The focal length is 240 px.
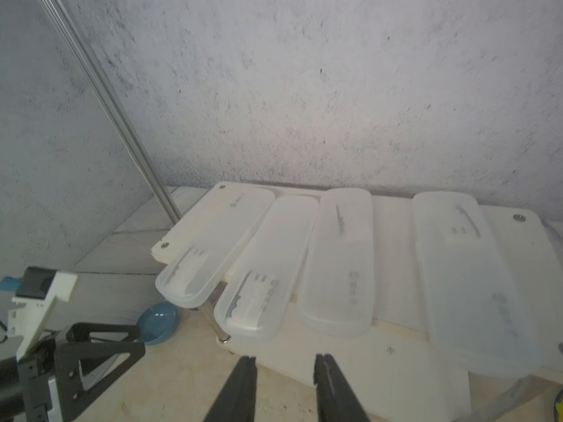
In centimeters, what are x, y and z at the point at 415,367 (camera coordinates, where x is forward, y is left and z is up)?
(42.0, -24.7, -26.9)

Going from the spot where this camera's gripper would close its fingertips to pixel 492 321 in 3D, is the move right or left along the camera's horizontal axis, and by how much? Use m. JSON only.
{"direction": "right", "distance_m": 0.172}

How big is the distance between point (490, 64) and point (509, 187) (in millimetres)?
192

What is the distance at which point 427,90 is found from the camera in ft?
1.200

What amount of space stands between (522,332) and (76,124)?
2.686ft

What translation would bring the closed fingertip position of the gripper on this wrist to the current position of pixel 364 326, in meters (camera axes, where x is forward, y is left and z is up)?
(0.122, -0.075, -0.046)

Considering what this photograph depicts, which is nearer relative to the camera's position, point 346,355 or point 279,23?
point 279,23

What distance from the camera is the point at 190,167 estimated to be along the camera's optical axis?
0.678 metres

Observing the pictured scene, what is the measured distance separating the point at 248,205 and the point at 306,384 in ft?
1.237

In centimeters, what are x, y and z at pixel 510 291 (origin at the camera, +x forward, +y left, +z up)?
(20.1, -20.3, -6.6)

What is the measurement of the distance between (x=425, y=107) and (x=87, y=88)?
72.1 centimetres

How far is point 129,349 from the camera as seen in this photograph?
266 millimetres

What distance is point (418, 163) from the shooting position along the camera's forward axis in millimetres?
435

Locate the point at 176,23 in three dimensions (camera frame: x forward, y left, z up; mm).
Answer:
(451, 191, 319)

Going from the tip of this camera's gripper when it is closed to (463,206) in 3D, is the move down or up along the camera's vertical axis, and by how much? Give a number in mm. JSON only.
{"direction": "up", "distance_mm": 59}

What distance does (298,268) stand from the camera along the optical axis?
0.941 ft

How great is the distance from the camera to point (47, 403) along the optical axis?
0.731 ft

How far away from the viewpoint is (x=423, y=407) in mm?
375

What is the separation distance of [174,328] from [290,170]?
0.496 meters

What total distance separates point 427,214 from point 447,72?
0.667ft

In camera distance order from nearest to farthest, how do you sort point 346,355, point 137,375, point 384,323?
point 384,323, point 346,355, point 137,375

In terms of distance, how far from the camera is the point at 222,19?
16.36 inches

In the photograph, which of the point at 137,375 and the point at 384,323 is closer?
the point at 384,323

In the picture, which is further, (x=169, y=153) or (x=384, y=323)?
(x=169, y=153)

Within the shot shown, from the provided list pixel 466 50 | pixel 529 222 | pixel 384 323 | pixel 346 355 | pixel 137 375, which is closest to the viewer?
pixel 384 323

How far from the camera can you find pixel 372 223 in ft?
0.996

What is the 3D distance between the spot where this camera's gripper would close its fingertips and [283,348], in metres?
0.461
